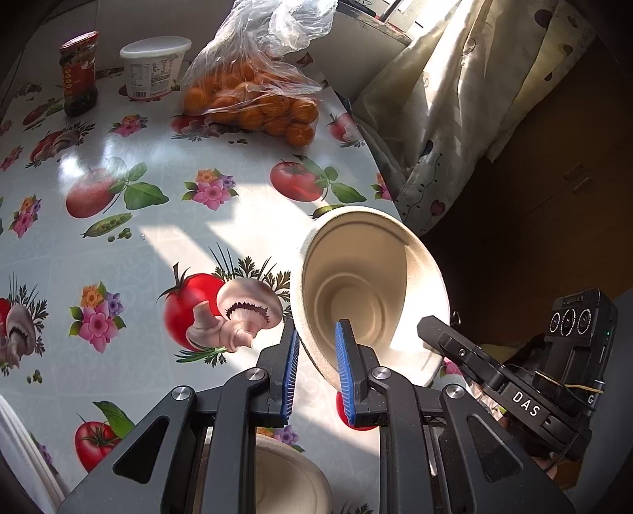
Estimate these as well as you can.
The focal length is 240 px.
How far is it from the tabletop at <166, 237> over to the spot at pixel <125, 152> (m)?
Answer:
Roughly 0.141 meters.
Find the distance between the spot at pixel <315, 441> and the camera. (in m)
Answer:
Roughly 0.171 meters.
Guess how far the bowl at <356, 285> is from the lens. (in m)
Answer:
Roughly 0.190 meters.
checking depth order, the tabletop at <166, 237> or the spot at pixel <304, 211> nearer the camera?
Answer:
The tabletop at <166, 237>.
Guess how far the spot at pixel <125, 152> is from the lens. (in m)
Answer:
Roughly 0.200 meters.
